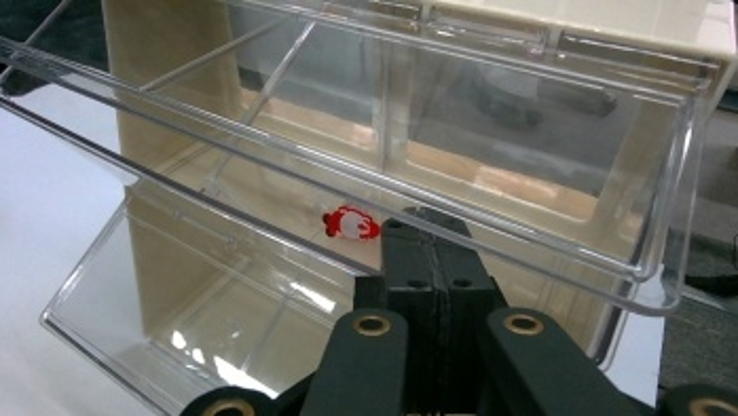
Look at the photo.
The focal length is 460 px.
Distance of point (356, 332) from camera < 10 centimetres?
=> Yes
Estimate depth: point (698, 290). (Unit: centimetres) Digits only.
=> 116
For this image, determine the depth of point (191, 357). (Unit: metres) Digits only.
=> 0.33
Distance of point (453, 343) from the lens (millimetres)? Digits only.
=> 81
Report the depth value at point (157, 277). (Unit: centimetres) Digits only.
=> 33
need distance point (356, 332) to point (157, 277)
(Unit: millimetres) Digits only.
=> 298
